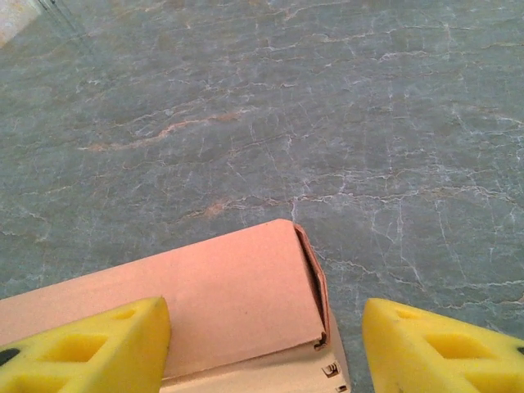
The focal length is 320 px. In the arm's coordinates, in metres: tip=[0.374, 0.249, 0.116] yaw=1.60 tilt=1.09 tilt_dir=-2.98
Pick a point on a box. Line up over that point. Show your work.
Box: pixel (205, 303)
Spot straight below the gripper: (266, 314)
Gap right in the image ≈ -0.019 m
Gap up in the image ≈ 0.005 m
Image right, in the arm's axes = (cos(yaw), sin(yaw)) = (cos(1.60), sin(1.60)) = (-0.029, 1.000)
Image up, in the arm's axes = (-sin(yaw), cos(yaw)) = (-1.000, -0.029)
Move = gap right * image right + gap up * image up = -0.019 * (-0.029, 1.000) + 0.005 * (-1.000, -0.029) = (-0.004, -0.019) m
New position = tip + move = (0.374, 0.249) + (-0.004, -0.019) = (0.370, 0.230) m
Distance to move = sqrt((-0.004)^2 + (-0.019)^2) = 0.019 m
Lined up to begin with (within 0.02 m)? 0.019 < 0.02, so yes
